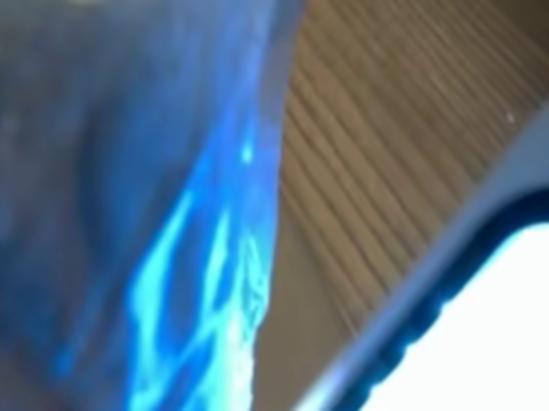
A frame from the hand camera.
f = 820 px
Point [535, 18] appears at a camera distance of 21.6 cm.
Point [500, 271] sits 13.0 cm from the camera.
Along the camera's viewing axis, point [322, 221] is 29.3 cm out.
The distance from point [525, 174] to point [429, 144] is 11.8 cm.
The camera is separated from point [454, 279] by 13.6 cm.
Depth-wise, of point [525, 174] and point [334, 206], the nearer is point [525, 174].
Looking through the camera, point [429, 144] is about 24.7 cm away.
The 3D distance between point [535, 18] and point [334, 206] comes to 9.7 cm.
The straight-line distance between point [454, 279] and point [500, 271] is 0.8 cm.
